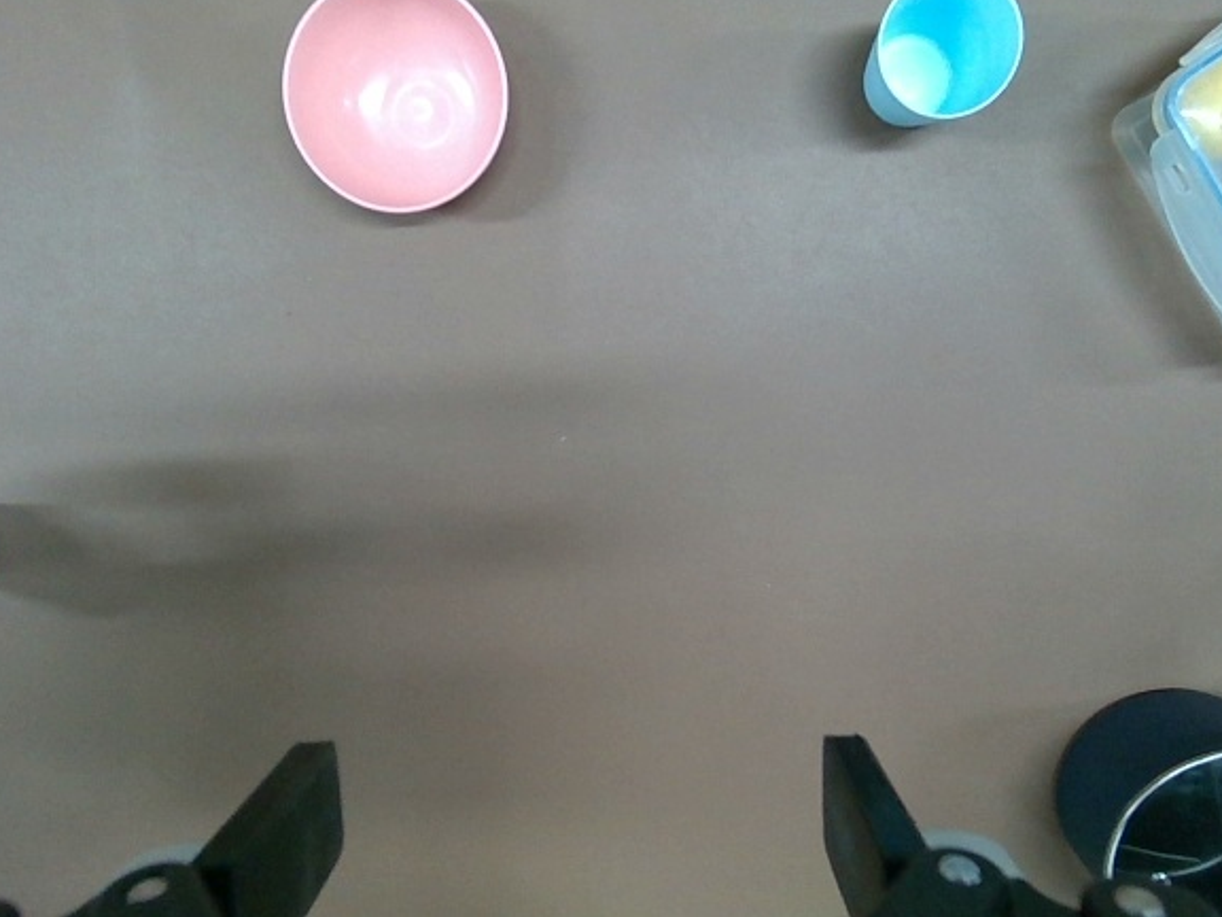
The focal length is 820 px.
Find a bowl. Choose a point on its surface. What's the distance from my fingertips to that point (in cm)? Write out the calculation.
Where the fingertips would meet: pixel (585, 748), depth ≈ 16.4 cm
Bowl: pixel (395, 73), depth ≈ 51.3 cm
Forward = object depth - fingertip depth = 51.3 - 16.4 = 34.9 cm
Right of the fingertips ≈ -14.3 cm
Down from the fingertips ≈ -29.6 cm
Total distance = √(forward² + right² + down²) = √(34.9² + (-14.3)² + (-29.6)²) = 47.9 cm
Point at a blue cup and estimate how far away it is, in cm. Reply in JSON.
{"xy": [947, 47], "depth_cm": 49.8}
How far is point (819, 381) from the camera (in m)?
0.551
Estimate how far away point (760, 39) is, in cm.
51.1
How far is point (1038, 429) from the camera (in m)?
0.552
